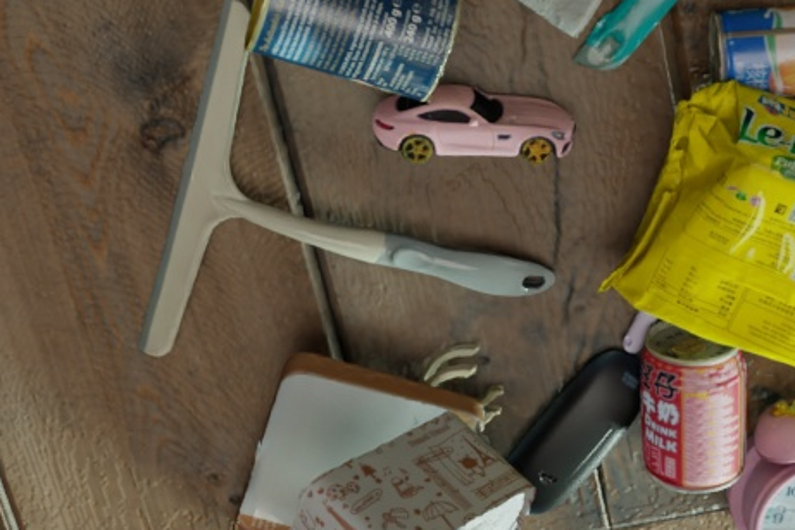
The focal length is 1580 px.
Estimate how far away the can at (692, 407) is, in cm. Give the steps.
Opposite edges: (687, 332), (687, 492)
True span across the view ≈ 10.2 cm
Span in pixels = 492 − 332 = 160 px
Depth = focal length × true span / span in pixels = 1580 × 10.2 / 160 = 100.7 cm
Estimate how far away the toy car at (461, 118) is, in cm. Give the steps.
Opposite edges: (371, 124), (575, 124)
True span across the view ≈ 12.2 cm
Span in pixels = 575 − 371 = 204 px
Depth = focal length × true span / span in pixels = 1580 × 12.2 / 204 = 94.5 cm
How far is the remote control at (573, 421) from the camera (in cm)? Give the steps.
Opposite edges: (639, 358), (529, 482)
True span across the view ≈ 10.8 cm
Span in pixels = √((639 − 529)² + (482 − 358)²) = 166 px
Depth = focal length × true span / span in pixels = 1580 × 10.8 / 166 = 102.8 cm
